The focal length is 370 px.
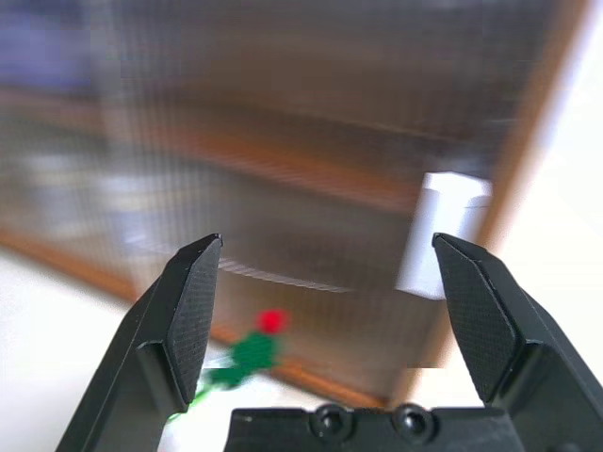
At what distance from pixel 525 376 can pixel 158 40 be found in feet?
0.781

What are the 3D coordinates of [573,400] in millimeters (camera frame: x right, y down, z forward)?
(47, 30, 62)

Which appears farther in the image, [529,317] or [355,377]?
[355,377]

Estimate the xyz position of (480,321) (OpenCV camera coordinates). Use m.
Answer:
(0.040, 0.021, 0.081)

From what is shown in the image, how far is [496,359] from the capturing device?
0.074 m

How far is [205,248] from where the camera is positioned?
9.7 cm

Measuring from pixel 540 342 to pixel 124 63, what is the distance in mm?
255

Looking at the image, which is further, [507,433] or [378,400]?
[378,400]

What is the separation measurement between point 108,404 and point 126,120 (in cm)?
23.0

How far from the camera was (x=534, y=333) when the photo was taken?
2.68 inches

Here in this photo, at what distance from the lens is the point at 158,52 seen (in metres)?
0.221

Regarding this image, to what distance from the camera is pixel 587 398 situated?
0.061 m

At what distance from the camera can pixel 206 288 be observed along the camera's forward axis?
0.095m

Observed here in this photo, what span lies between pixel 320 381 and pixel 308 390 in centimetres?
1.4

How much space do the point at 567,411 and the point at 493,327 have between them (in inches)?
0.71

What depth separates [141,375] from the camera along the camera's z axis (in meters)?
0.067

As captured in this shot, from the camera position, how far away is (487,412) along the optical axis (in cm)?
6.2

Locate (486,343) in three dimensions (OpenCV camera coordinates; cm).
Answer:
(4.0, 2.5, 7.8)

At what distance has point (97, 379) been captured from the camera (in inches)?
2.47

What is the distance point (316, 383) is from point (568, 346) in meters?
0.248

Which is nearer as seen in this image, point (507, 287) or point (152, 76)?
point (507, 287)
